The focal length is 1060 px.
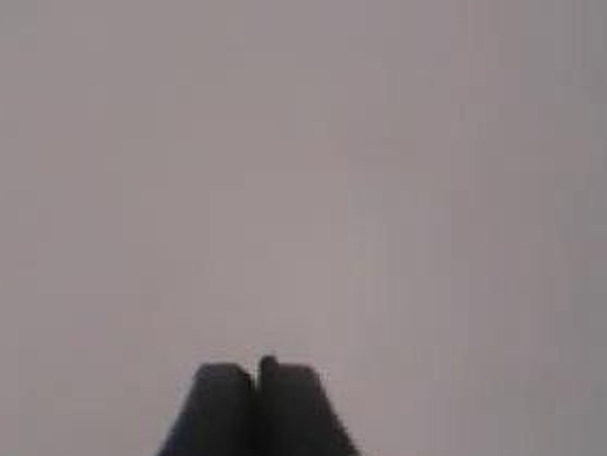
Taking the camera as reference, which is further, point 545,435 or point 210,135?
point 210,135

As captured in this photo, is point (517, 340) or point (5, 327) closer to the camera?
point (517, 340)

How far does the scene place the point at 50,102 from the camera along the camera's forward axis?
297mm

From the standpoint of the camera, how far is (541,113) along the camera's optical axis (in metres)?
0.247

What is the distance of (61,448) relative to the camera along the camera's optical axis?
0.906 ft

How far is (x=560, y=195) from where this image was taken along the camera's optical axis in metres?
0.242

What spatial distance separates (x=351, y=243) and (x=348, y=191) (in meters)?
0.013

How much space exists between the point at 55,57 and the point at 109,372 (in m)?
0.092

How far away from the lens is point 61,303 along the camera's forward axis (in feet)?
0.930

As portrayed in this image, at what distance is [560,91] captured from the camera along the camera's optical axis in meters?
0.246

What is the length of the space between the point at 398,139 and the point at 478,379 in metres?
0.059

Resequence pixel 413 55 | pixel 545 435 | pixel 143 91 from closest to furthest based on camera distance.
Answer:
pixel 545 435, pixel 413 55, pixel 143 91

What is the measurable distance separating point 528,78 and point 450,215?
36mm

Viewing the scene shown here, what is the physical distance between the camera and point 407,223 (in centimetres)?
25.4

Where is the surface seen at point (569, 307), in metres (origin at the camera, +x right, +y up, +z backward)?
(0.058, -0.017, -0.238)

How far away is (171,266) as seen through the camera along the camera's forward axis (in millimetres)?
274

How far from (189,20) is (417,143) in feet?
0.247

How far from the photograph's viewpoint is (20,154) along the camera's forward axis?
0.975 feet

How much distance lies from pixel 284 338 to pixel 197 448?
163 millimetres

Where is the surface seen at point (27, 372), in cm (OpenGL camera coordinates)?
(-7.4, -3.9, -28.4)

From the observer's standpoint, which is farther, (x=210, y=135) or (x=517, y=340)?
(x=210, y=135)

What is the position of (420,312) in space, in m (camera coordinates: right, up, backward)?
(0.027, -0.019, -0.249)

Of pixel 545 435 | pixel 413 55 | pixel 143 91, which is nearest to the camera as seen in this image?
pixel 545 435
